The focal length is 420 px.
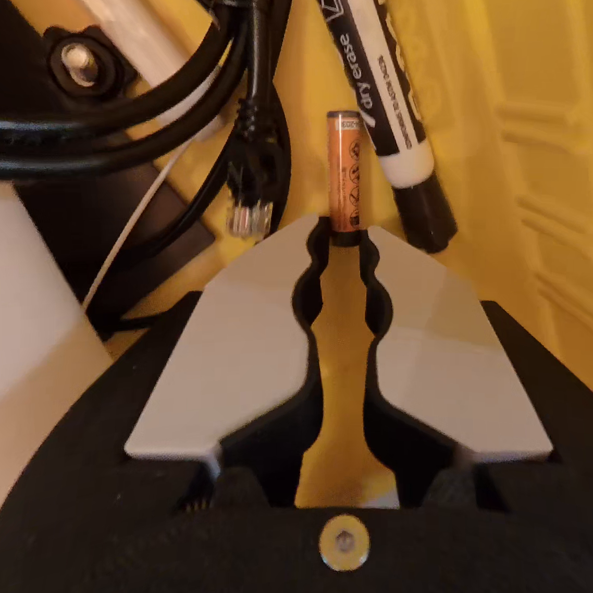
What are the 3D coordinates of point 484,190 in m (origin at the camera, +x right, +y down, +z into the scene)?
(0.053, -0.030, 0.110)

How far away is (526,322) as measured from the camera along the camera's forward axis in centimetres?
12.6

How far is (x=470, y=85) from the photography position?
9.1cm

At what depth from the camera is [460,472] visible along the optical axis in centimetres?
6.1

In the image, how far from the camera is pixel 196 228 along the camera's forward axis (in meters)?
0.14

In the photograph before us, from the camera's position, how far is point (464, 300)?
3.53 inches

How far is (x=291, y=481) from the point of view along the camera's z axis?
187 mm

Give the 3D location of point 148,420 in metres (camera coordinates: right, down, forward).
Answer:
(-0.023, 0.020, 0.075)

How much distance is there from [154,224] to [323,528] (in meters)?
0.11

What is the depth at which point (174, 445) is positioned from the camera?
0.231 ft

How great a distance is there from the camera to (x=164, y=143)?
10.4cm

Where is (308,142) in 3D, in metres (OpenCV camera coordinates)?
(0.005, -0.051, 0.133)

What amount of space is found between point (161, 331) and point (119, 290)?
0.222 feet

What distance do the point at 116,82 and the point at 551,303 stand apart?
0.13 metres

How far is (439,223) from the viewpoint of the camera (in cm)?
13.3

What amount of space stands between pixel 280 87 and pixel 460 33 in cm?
5.8
